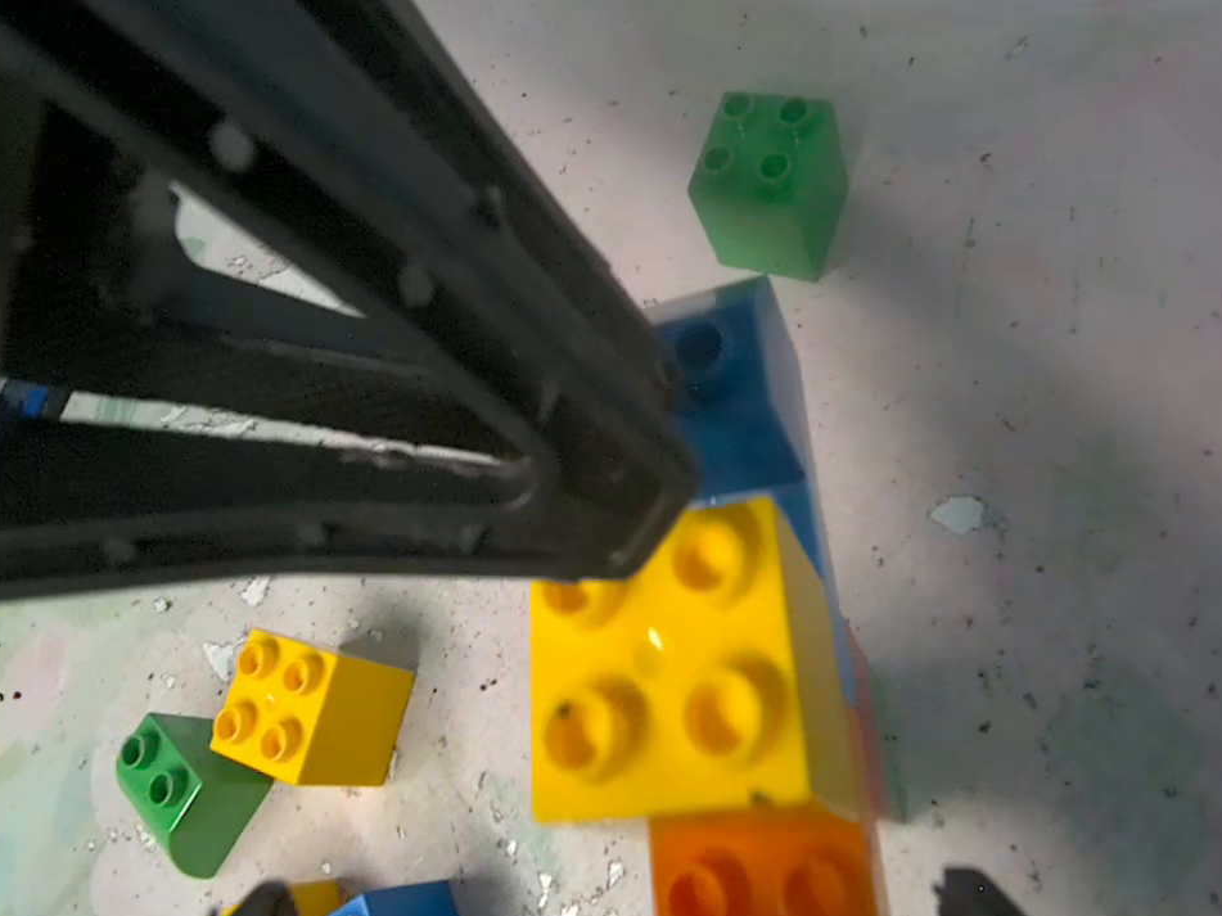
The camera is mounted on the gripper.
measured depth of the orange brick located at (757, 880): 10.4 centimeters.
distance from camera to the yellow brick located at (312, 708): 22.8 centimeters.
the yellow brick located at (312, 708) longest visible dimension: 4.8 centimeters.
